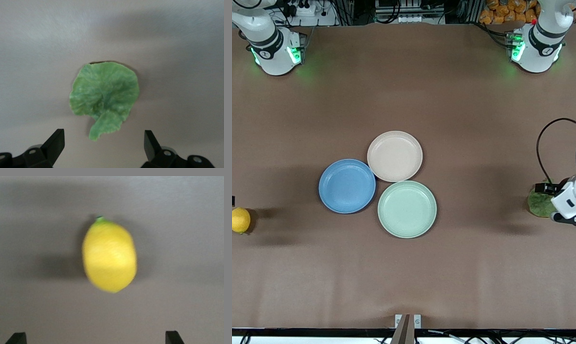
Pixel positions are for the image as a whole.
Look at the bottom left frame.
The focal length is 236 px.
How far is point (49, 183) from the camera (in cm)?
28.8
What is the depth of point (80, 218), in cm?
30.0
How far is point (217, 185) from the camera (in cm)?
29.0
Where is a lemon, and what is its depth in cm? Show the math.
Position in the image: (109, 255)
Edges: (95, 285), (123, 228)
Span in the image = sqrt((123 - 95)^2 + (285 - 228)^2) = 64 px
Actual span ≈ 7.6 cm
Depth = focal length * actual span / span in the image = 236 * 7.6 / 64 = 28.0 cm
